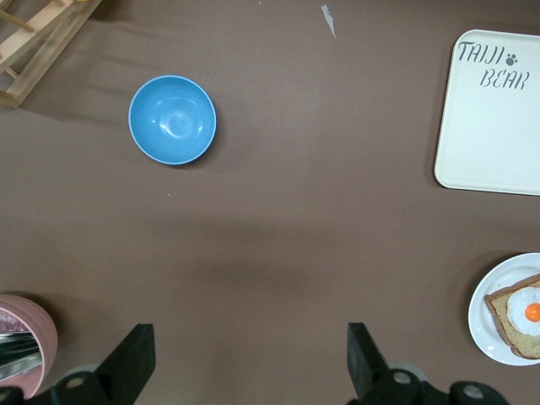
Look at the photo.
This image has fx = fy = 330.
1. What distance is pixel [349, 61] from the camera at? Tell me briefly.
0.545 metres.
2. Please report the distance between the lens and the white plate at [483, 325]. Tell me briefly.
0.607 metres.
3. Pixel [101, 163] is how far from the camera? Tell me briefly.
Roughly 0.558 metres.
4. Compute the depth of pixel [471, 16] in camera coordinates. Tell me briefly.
Approximately 0.541 metres.
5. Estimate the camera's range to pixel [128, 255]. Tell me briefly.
Maybe 0.584 metres.
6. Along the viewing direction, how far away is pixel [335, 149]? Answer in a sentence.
It's about 0.568 metres away.
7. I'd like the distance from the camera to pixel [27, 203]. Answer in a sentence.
Its depth is about 0.565 metres.
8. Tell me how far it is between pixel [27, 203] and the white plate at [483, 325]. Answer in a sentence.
I get 0.855 metres.
